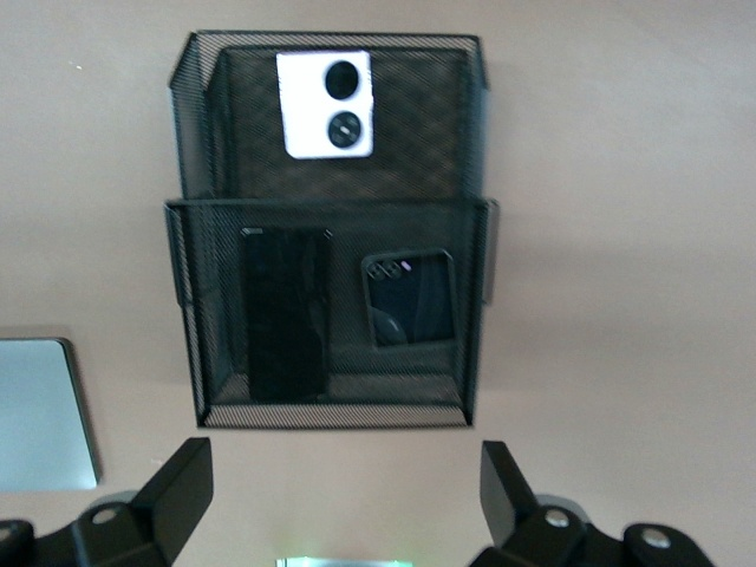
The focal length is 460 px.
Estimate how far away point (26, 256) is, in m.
0.511
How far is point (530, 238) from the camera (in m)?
0.509
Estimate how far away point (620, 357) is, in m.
0.553
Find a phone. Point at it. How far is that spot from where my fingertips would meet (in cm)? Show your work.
Where the fingertips would meet: pixel (350, 451), depth ≈ 16.4 cm
Phone: pixel (285, 260), depth ≈ 37.6 cm
Ahead = object depth - fingertip depth = 37.6 - 16.4 = 21.2 cm
Right of the fingertips ≈ -6.8 cm
Down from the fingertips ≈ -8.0 cm
Straight-line distance = √(ahead² + right² + down²) = √(21.2² + (-6.8)² + (-8.0)²) = 23.7 cm
